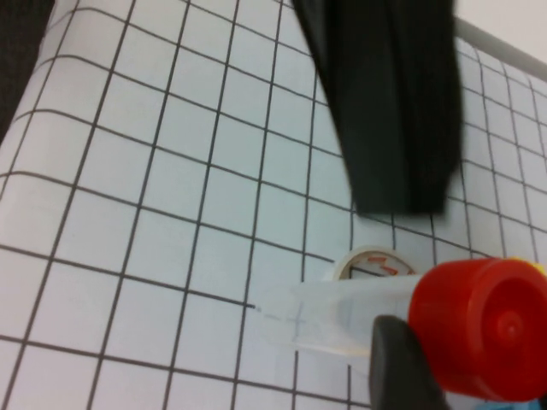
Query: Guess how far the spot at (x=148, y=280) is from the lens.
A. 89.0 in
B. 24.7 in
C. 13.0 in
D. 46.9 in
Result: C.
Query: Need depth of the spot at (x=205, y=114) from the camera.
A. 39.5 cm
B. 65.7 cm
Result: A.
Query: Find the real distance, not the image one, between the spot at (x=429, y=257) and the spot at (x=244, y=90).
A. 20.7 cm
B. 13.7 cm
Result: A.
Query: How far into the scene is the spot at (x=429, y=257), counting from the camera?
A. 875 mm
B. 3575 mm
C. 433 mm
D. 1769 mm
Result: C.
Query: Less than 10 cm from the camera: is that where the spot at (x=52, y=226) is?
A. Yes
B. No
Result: B.
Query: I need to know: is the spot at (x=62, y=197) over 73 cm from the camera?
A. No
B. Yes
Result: A.
